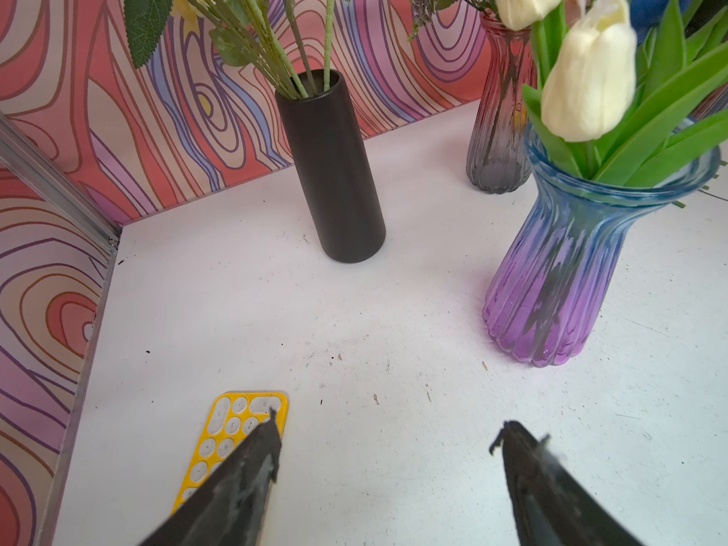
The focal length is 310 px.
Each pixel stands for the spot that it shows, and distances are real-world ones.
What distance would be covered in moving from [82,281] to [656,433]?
0.779m

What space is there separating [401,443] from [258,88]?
57.0 centimetres

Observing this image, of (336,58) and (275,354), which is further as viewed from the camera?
(336,58)

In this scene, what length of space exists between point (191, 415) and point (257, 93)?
19.27 inches

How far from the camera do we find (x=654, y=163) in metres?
0.151

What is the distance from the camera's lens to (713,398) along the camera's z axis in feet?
0.858

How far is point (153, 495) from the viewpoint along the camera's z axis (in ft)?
1.042

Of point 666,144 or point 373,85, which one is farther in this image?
point 373,85

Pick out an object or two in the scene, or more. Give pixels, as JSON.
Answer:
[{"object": "yellow keypad", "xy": [231, 435]}]

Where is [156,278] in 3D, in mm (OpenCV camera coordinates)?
(-318, 8, 497)

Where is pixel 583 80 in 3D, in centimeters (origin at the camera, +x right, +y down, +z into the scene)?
(8.3, -6.8, 10.8)

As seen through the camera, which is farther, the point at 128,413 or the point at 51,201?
the point at 51,201

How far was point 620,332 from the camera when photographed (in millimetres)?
312

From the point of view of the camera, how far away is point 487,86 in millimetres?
404

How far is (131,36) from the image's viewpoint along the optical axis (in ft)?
0.696

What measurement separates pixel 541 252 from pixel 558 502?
0.643 feet

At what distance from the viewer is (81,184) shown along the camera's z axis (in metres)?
0.562

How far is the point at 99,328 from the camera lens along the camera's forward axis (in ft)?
1.530
